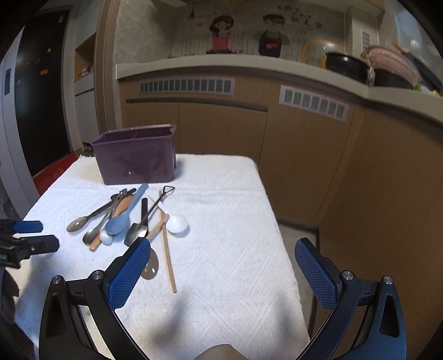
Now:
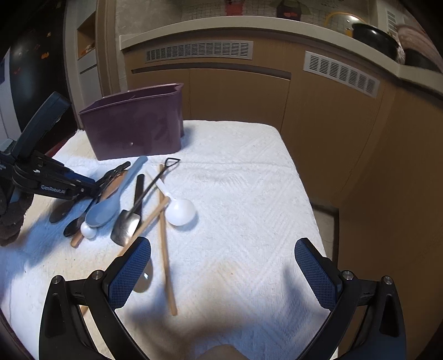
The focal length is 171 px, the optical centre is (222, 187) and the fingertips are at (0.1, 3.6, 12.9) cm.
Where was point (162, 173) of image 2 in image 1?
[161, 197]
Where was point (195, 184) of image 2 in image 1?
[187, 205]
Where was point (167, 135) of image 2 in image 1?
[163, 168]
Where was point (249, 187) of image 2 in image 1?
[227, 207]
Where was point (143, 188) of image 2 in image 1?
[147, 208]
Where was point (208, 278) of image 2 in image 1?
[198, 267]
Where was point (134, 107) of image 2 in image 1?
[137, 144]
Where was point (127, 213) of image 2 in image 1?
[137, 225]
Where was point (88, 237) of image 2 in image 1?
[105, 242]
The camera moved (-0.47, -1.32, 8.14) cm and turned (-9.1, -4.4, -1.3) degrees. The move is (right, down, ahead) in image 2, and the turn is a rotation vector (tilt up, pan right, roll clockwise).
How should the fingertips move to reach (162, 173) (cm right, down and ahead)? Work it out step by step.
In image 1: (161, 197)
Lens distortion: small
Corrected for the turn = (161, 197) rotated by (9.1, 4.4, 1.3) degrees = (175, 169)
Parallax in x = 175 − 162 = 13 px
Pixels from centre = 175 − 222 = -47 px
Depth = (focal length × move right − pixels from centre × move ahead) / parallax = (171 × (-0.47) − (-47) × 8.14) / 13 = (-80.37 − (-382.58)) / 13 = 302.21 / 13 = 23.2 cm
Right of the camera ≈ -8.6 cm
Down from the camera ≈ -2.1 cm
Offset = (right, down, depth) − fingertips = (-8.6, -2.1, 23.2) − (0.1, 3.6, 12.9) = (-8.7, -5.7, 10.3) cm
Would the fingertips close on that exact spot? no
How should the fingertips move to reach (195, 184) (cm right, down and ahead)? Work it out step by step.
In image 1: (187, 205)
Lens distortion: small
Corrected for the turn = (187, 205) rotated by (9.1, 4.4, 1.3) degrees = (201, 177)
Parallax in y = 177 − 184 = -7 px, too small to triangulate
Depth by eye ≈ 22.8 cm
Right of the camera = (x − centre x) × depth / focal length = (195 − 222) × 22.8 / 171 = -3.6 cm
Down from the camera = (y − centre y) × depth / focal length = (184 − 187) × 22.8 / 171 = -0.4 cm
Offset = (right, down, depth) − fingertips = (-3.6, -0.4, 22.8) − (0.1, 3.6, 12.9) = (-3.7, -4.0, 9.9) cm
Would the fingertips close on that exact spot? no
